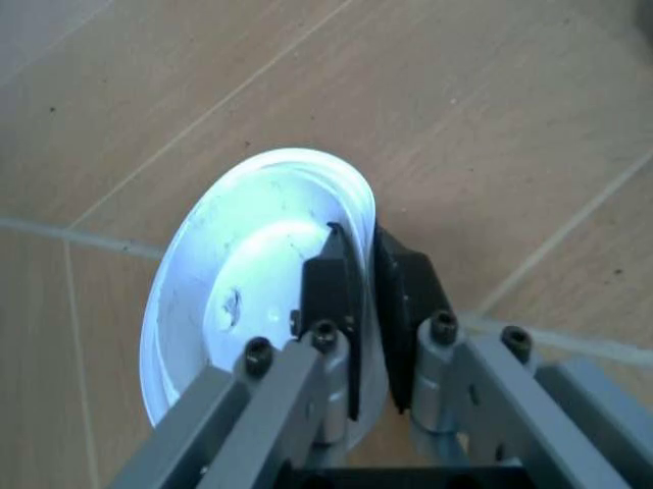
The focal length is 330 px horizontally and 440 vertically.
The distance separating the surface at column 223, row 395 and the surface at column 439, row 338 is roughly fifty-five millimetres.
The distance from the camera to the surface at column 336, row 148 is one hundred fifty-three millimetres.
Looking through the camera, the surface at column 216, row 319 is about one hundred forty-four millimetres away.
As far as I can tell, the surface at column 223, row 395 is seventy-two millimetres from the camera.
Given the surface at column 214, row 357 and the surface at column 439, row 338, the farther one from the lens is the surface at column 214, row 357.
